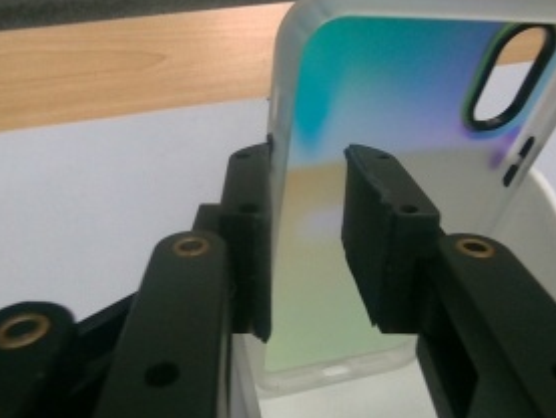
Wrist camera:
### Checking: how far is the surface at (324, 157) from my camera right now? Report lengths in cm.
11.0cm

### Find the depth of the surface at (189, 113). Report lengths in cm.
24.1cm

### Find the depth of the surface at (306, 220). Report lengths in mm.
126mm

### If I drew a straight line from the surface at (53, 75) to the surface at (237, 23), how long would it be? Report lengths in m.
0.125m

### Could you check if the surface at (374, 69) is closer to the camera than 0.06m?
no

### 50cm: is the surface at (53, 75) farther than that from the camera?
no

